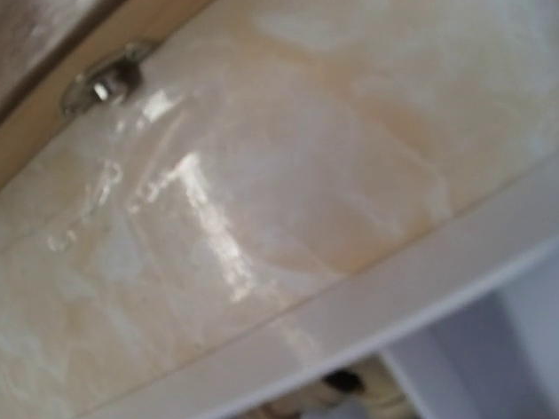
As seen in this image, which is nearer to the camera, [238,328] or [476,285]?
[476,285]

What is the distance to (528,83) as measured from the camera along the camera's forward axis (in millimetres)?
75

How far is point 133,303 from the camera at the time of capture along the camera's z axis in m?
0.106

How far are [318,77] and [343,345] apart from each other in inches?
2.07

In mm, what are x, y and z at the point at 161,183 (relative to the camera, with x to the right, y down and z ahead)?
(-26, -6, 98)

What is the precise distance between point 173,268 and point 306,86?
0.163 ft

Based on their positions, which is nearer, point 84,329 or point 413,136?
point 413,136

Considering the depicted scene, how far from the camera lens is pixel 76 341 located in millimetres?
114

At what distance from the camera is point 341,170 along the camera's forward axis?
8.7 centimetres

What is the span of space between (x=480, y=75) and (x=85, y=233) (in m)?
0.094

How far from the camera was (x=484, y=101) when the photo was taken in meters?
0.078

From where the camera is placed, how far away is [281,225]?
0.092 meters

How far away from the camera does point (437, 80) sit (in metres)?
0.079

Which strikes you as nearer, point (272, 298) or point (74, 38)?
point (74, 38)

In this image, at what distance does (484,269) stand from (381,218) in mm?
22

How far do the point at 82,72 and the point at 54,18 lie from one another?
1.4cm

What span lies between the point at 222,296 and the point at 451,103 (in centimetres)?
6.2

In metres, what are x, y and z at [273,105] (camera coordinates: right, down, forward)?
(-0.001, -0.021, 0.088)

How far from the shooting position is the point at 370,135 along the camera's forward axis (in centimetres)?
8.4

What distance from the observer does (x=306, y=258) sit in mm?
93

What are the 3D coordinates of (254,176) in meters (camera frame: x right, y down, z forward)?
(-0.005, -0.007, 0.092)
